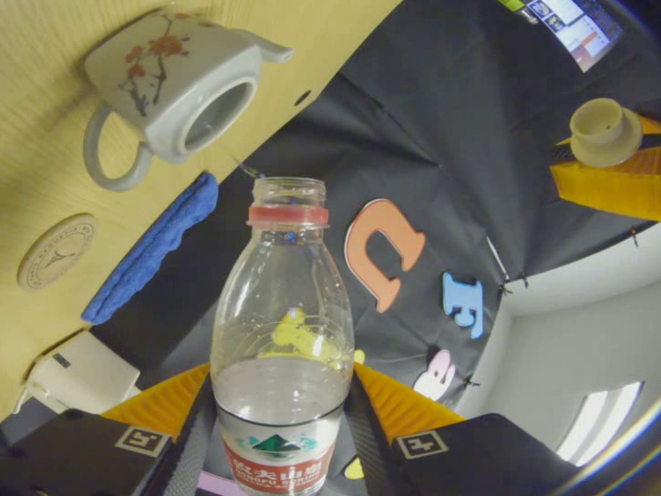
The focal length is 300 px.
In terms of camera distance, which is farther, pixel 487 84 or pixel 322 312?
pixel 487 84

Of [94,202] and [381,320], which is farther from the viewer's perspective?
[381,320]

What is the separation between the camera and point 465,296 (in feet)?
4.047

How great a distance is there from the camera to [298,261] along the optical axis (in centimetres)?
10.3

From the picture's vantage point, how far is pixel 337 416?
103 millimetres

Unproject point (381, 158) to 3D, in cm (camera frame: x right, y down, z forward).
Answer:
(19.5, -36.9, 101.9)

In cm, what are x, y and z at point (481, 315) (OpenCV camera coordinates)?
(77.8, 38.9, 131.0)

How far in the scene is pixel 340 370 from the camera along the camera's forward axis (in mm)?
104

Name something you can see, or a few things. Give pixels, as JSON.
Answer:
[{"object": "single pale teapot lid", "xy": [602, 130]}]

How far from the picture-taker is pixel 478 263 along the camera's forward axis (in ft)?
4.373

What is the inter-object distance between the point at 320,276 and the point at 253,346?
0.122ft

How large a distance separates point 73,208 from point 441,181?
50.42 inches

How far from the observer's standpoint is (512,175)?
859 millimetres

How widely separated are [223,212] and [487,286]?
1341 mm

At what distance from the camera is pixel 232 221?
0.694 m

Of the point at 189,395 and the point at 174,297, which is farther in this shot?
the point at 174,297

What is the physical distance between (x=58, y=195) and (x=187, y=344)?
0.535 meters

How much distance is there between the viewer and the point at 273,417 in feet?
0.296
